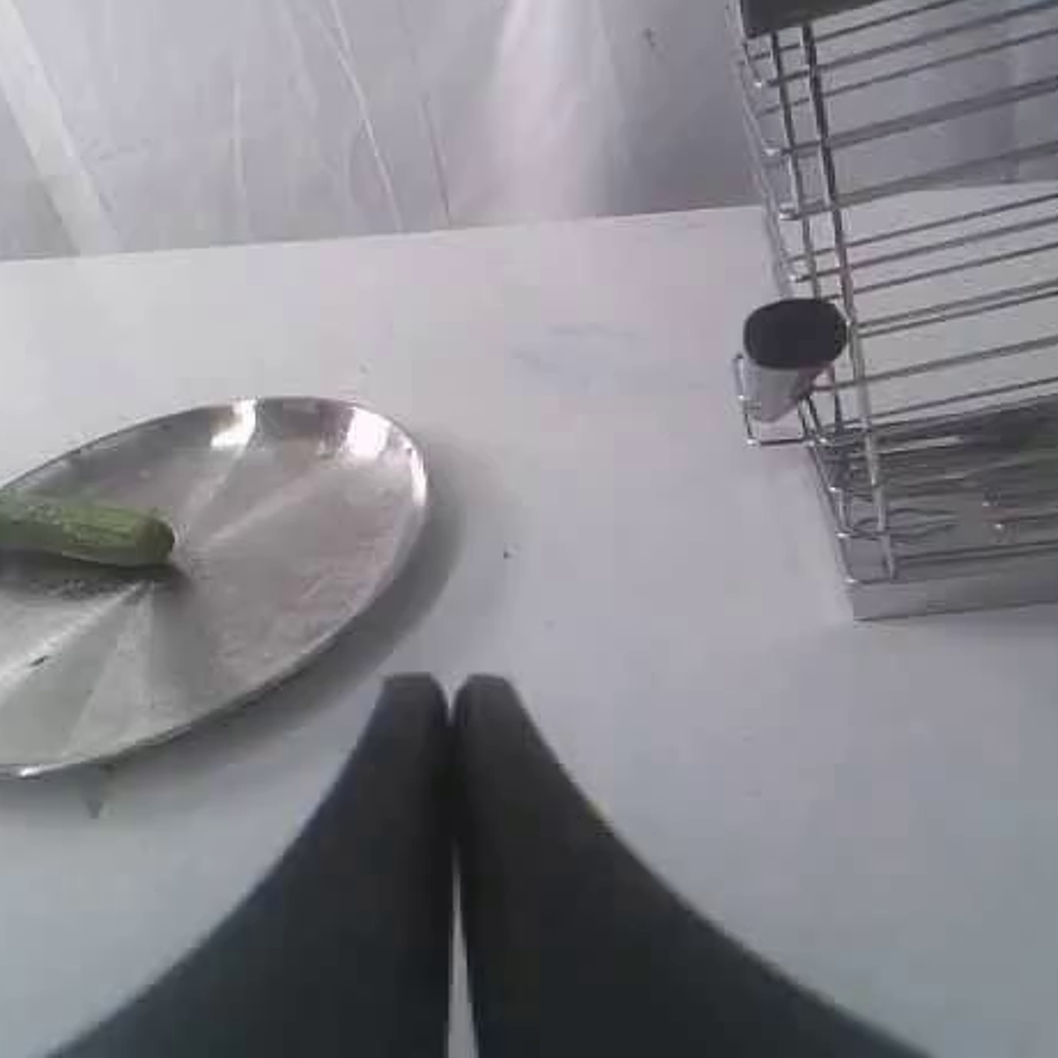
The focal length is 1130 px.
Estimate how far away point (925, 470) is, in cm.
47.0
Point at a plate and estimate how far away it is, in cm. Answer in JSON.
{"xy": [293, 555], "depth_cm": 51.1}
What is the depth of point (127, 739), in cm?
42.4
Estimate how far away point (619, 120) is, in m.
0.836
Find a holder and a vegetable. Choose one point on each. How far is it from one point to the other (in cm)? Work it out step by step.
Holder: at (983, 302), depth ≈ 58.5 cm
Vegetable: at (60, 525), depth ≈ 54.4 cm
Difference in the image plane ≈ 47.3 cm
Depth difference = 58.5 − 54.4 = 4.1 cm
Straight-line distance = √(difference in the image plane² + depth difference²) = √(47.3² + 4.1²) = 47.5 cm
